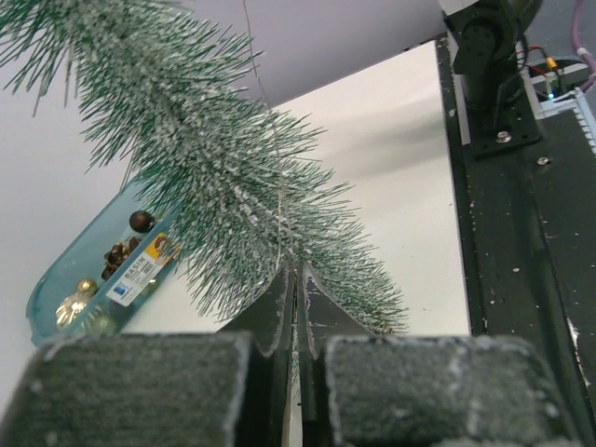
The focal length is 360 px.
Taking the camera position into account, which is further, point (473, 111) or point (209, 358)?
point (473, 111)

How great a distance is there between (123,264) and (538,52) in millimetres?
653

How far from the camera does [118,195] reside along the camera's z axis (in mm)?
755

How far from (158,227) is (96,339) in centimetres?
58.8

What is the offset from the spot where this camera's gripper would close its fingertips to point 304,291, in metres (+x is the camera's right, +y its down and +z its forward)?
(0.003, 0.002, -0.041)

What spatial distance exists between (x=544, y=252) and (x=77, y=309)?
0.657 meters

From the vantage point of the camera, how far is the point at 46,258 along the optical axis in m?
0.705

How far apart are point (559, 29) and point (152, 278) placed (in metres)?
0.704

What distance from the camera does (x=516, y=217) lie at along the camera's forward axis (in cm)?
36.1

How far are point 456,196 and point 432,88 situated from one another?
233 millimetres

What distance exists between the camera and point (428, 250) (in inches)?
15.53

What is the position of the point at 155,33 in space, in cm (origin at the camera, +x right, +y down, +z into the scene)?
(-5.9, -7.8, 14.6)

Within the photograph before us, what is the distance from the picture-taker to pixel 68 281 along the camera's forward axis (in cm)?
71.4

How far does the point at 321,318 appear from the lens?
8.7 centimetres

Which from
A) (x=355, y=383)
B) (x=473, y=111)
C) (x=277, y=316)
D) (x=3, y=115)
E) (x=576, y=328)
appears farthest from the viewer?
(x=3, y=115)

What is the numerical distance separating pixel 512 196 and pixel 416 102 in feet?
0.818

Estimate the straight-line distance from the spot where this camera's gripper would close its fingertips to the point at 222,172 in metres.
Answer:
0.061

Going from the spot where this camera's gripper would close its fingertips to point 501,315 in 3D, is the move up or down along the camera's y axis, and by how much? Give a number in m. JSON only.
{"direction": "down", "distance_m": 0.060}

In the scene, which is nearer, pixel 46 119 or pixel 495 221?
pixel 495 221

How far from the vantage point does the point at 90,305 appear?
21.27 inches

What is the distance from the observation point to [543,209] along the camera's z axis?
34.9cm

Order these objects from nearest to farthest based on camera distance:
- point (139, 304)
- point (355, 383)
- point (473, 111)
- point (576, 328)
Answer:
point (355, 383)
point (576, 328)
point (473, 111)
point (139, 304)

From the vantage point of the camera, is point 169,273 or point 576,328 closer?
point 576,328

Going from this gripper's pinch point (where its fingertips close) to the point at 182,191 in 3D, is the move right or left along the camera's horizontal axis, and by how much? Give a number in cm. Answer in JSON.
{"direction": "left", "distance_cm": 5.6}

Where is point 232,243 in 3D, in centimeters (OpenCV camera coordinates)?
(-3.7, 0.9, 19.4)

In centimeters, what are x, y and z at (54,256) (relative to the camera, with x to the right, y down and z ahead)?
(-49.2, 6.0, 71.8)

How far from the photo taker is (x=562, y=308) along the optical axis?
0.293 meters
